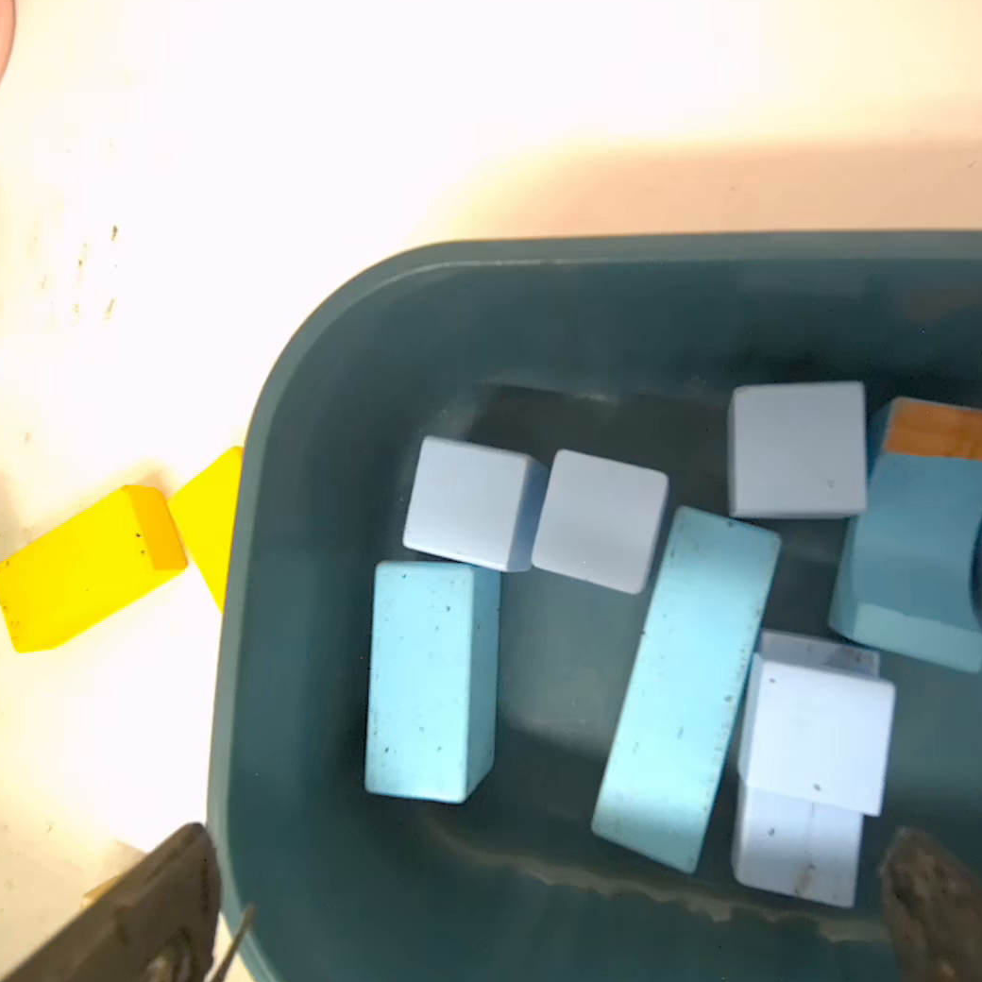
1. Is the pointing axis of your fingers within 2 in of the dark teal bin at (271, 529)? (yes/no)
no
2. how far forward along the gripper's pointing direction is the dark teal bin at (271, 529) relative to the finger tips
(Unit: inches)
The dark teal bin at (271, 529): 2.6 in.
